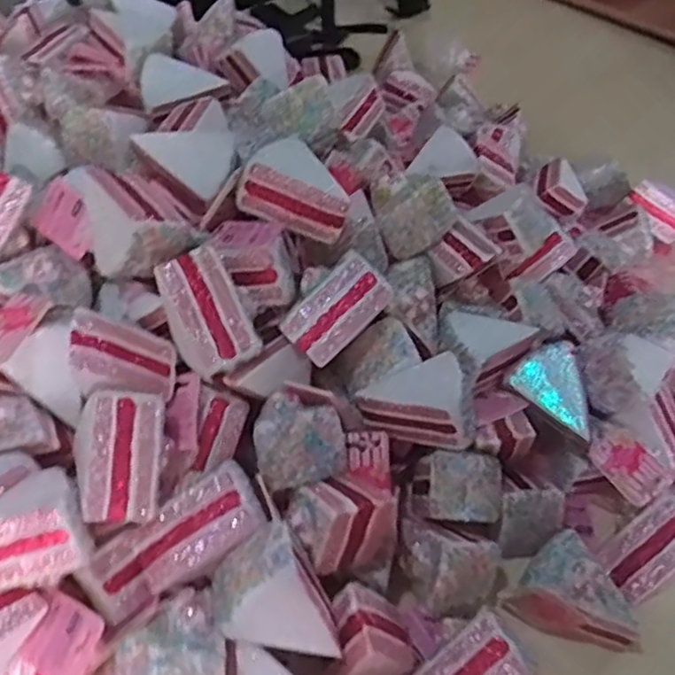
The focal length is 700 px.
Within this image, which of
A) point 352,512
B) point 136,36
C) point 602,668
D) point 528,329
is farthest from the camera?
point 136,36

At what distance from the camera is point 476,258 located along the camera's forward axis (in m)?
0.67

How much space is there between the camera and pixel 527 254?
0.77 meters

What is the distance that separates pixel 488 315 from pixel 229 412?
27.9 cm

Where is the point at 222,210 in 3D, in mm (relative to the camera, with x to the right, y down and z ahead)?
(-100, -111, 615)

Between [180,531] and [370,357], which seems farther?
[370,357]

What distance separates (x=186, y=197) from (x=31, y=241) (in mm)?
139

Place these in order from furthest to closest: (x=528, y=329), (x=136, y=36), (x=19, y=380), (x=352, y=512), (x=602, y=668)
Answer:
(x=136, y=36)
(x=528, y=329)
(x=602, y=668)
(x=19, y=380)
(x=352, y=512)

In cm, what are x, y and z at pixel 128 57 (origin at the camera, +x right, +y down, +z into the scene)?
(-23.5, -31.4, 78.7)

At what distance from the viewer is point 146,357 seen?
546 millimetres

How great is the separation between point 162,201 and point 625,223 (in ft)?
3.28

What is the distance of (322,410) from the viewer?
21.63 inches

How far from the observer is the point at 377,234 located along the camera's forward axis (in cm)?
63.8

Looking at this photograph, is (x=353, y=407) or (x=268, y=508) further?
(x=353, y=407)

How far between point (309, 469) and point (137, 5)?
683 mm

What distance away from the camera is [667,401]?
77.4cm

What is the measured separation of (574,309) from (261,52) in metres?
0.48

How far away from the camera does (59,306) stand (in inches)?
22.69

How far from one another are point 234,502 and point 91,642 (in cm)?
12.8

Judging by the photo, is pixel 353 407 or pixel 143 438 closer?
pixel 143 438

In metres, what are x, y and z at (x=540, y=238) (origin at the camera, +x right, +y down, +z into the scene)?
(0.225, -0.109, 0.777)

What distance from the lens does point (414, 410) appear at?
567mm

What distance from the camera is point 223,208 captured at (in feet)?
2.02
